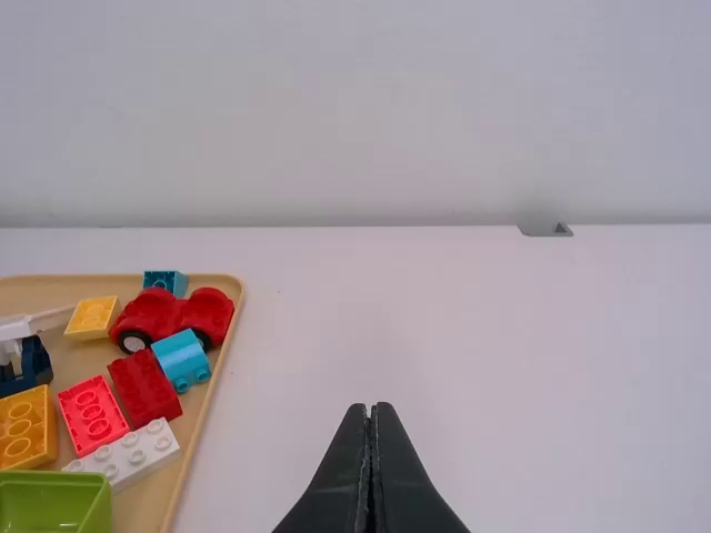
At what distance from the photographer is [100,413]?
11.77 inches

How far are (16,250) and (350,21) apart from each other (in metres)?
0.47

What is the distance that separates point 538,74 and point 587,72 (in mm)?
58

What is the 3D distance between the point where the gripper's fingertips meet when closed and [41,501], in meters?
0.23

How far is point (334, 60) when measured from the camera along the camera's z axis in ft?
1.62

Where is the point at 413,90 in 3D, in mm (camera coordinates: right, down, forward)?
(58, -214, 512)

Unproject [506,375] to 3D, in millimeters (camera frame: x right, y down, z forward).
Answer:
(113, 85, 348)

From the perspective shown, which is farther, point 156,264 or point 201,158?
point 201,158

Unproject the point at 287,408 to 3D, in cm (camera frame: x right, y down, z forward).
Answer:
(-5.8, 10.2, 32.0)

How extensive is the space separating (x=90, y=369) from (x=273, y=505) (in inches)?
7.85

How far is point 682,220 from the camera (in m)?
0.61

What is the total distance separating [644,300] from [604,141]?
0.748ft

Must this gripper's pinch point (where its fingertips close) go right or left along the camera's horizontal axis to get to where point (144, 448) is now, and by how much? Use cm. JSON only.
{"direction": "left", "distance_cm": 14.4}

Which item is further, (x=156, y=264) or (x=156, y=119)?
(x=156, y=119)

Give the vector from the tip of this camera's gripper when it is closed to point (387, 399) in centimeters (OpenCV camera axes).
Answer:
(1.6, 6.3, 23.4)

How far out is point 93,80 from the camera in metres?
0.49

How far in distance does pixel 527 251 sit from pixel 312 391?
31.2 cm

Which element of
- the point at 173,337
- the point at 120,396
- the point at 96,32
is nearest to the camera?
the point at 120,396

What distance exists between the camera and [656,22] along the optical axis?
480 millimetres

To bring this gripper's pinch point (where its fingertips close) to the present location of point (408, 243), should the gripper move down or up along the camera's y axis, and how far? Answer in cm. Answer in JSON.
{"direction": "up", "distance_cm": 6.7}

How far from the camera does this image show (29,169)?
0.54m

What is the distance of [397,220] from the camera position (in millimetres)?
597

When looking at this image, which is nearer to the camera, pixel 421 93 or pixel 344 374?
pixel 344 374

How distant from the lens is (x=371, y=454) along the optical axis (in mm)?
75

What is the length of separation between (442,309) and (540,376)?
4.26 inches

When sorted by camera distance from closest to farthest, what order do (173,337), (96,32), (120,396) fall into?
(120,396) → (173,337) → (96,32)

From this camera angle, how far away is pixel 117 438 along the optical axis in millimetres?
286
